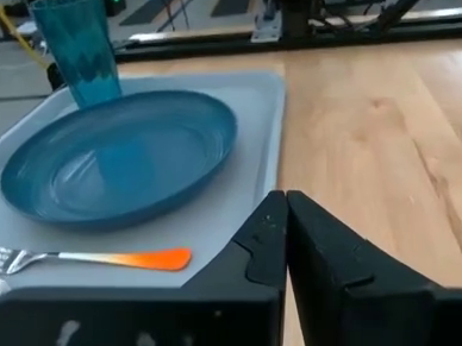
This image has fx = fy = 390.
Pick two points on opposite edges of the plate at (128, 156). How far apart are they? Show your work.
Physical size ~ 23.4 cm
Opposite edges: (5, 198), (236, 128)
Size in pixels = sqrt((236 - 5)**2 + (198 - 128)**2) = 241 px
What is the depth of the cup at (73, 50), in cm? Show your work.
Physical size ~ 7.2 cm
Opposite edges: (53, 56), (108, 40)
Size in pixels = sqrt((108 - 53)**2 + (56 - 40)**2) = 57 px
Distance = focal length * physical size / size in pixels = 390 * 7.2 / 57 = 49.3 cm
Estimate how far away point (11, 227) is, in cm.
36.5
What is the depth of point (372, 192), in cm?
35.4
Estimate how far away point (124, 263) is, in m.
0.31
